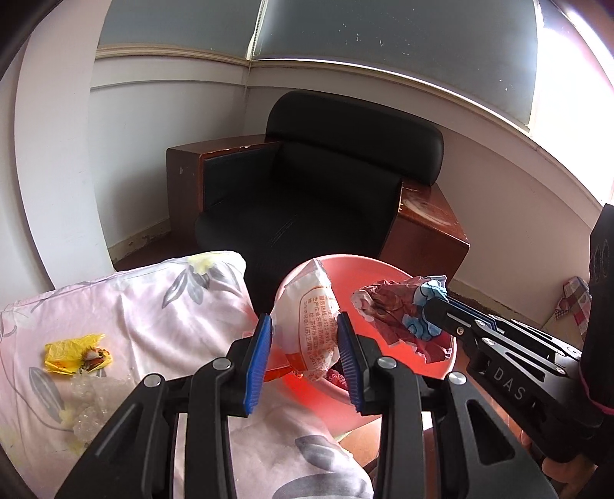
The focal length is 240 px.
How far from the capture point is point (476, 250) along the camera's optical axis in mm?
1035

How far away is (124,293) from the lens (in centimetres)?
23.2

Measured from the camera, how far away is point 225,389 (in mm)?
66

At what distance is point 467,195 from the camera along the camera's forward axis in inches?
36.31

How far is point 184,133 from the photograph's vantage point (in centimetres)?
97.8

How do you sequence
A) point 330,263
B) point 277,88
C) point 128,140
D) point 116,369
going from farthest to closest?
point 277,88 > point 128,140 > point 330,263 > point 116,369

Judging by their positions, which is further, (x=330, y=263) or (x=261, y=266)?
(x=261, y=266)

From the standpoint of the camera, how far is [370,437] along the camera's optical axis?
0.543 m

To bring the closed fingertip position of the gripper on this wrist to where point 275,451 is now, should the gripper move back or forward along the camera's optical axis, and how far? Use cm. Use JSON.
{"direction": "forward", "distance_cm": 1.9}

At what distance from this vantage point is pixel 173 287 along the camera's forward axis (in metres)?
0.267

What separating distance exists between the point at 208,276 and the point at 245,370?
0.790 feet

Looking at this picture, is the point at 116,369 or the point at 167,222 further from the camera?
the point at 167,222

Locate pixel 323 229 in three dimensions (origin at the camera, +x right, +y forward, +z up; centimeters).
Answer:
(5.8, 72.9, 9.5)

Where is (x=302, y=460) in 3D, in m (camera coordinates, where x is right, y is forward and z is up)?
(-0.002, 0.144, -0.166)

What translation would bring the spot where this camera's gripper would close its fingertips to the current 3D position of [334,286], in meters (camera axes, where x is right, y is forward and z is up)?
(0.045, 0.222, -0.004)

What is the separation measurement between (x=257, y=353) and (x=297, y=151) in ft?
3.286

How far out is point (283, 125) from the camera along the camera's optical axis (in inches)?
37.80

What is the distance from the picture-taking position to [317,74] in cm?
93.0

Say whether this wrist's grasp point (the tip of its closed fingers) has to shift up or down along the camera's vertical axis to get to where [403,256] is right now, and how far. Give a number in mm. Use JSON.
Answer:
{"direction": "up", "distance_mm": 44}

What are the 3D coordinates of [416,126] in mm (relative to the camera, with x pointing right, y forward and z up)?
(465, 792, 561)

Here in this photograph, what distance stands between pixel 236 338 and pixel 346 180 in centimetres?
81.5

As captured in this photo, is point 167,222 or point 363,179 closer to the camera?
point 363,179

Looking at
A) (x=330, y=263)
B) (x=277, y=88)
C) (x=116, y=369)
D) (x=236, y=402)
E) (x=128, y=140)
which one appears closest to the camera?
(x=236, y=402)

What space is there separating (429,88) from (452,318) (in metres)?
1.101

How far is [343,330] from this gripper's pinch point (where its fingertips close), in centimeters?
3.2

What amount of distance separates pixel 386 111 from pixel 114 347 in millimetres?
1128
